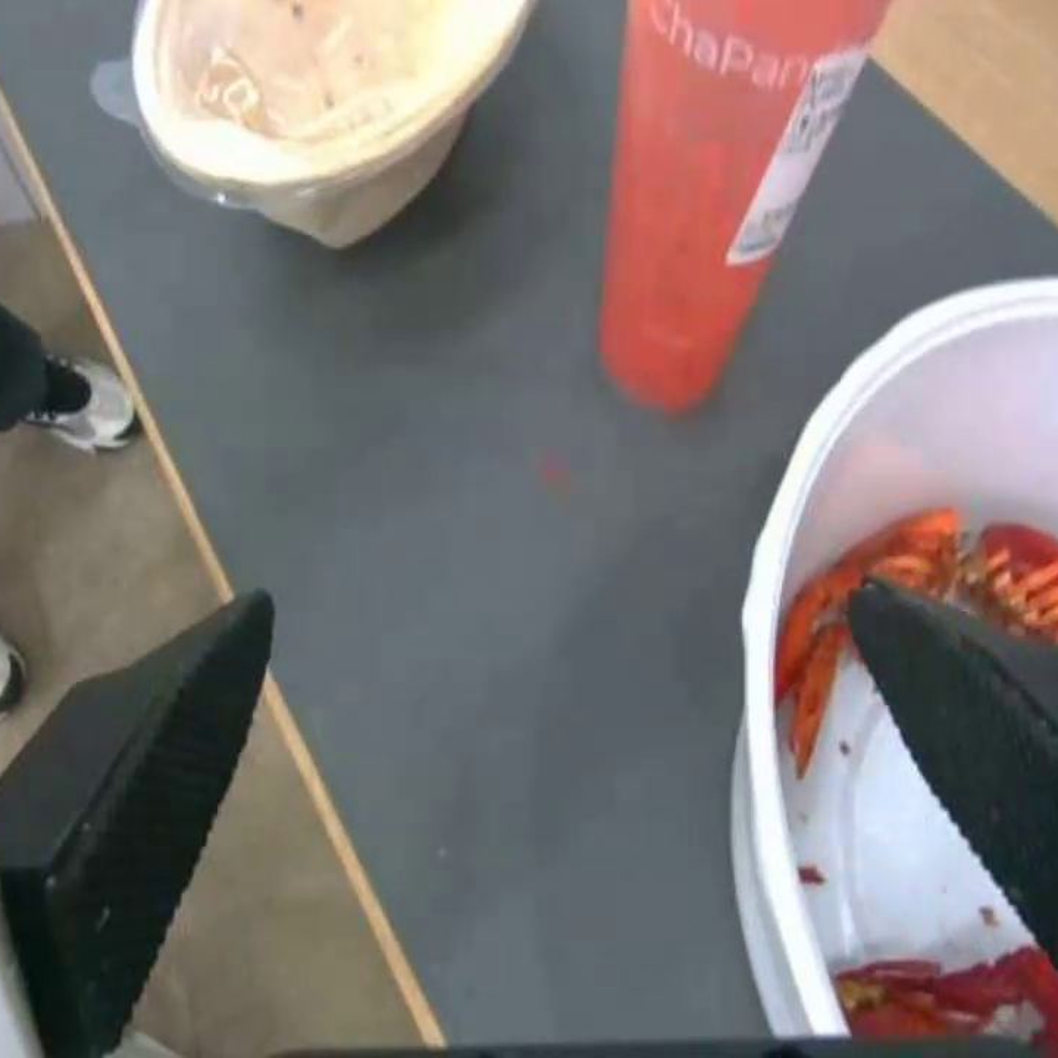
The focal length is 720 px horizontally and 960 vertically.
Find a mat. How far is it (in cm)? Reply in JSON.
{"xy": [456, 515], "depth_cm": 28.8}
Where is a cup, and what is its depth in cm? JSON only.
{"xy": [720, 175], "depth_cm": 21.4}
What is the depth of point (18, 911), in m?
0.073
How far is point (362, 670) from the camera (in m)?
0.265
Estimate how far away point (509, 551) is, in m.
0.283
